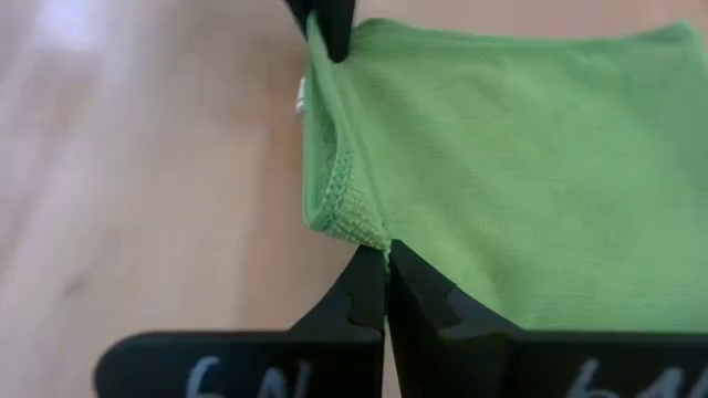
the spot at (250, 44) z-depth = 199 mm
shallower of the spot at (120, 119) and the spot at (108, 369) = The spot at (108, 369)
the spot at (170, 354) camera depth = 36 mm
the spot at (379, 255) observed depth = 92 mm
